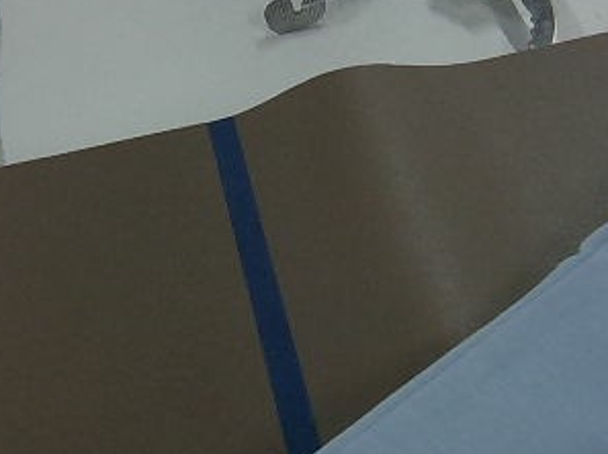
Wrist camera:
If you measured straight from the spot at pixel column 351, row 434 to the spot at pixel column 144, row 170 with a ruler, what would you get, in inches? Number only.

5.4

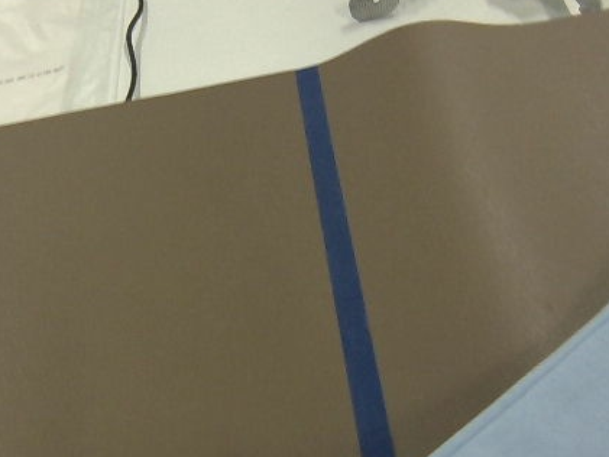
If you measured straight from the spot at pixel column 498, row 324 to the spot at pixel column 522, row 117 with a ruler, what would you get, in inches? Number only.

3.6

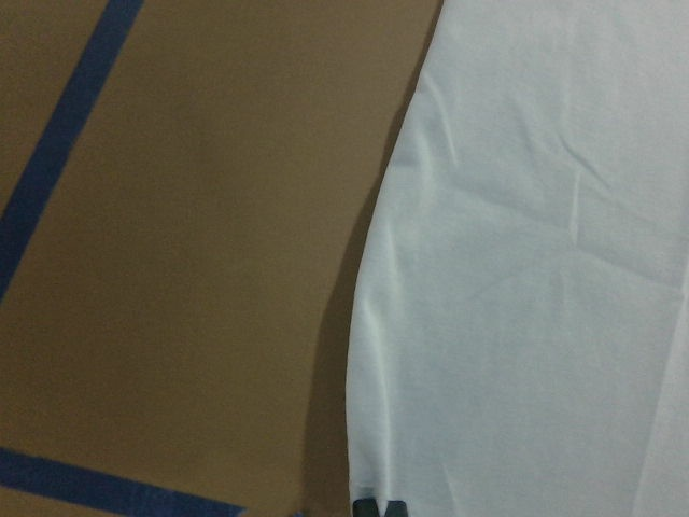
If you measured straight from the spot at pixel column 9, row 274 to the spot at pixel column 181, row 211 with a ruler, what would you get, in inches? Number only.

2.1

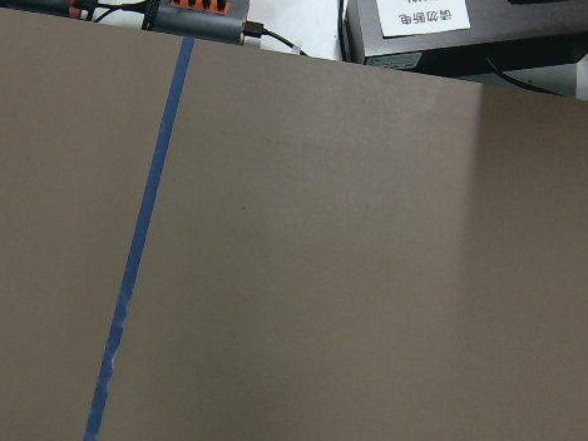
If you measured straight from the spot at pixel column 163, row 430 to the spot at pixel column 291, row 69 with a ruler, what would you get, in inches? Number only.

11.7

